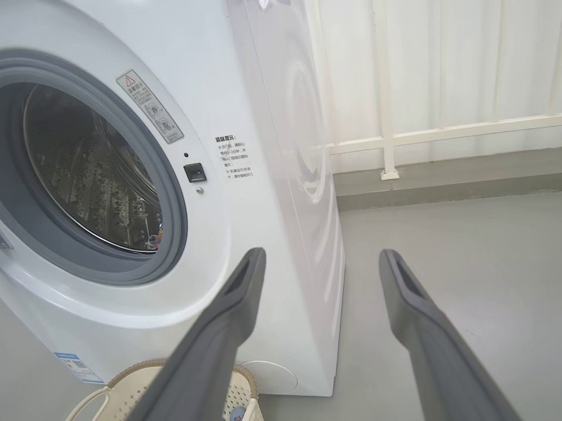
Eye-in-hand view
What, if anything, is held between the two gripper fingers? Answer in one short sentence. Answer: Nothing is held between the gripper fingers.
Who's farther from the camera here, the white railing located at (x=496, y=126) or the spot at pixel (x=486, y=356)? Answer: That would be the white railing located at (x=496, y=126).
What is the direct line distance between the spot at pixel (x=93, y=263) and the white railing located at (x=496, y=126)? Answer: It's about 128.9 centimeters.
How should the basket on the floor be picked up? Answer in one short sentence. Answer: Lift it gently by its handle or rim and keep it upright so nothing falls out.
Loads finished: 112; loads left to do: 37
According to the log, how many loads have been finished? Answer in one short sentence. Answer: The log says 112 loads have been finished.
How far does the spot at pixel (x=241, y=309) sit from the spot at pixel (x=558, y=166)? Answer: Roughly 133.6 centimeters in a straight line.
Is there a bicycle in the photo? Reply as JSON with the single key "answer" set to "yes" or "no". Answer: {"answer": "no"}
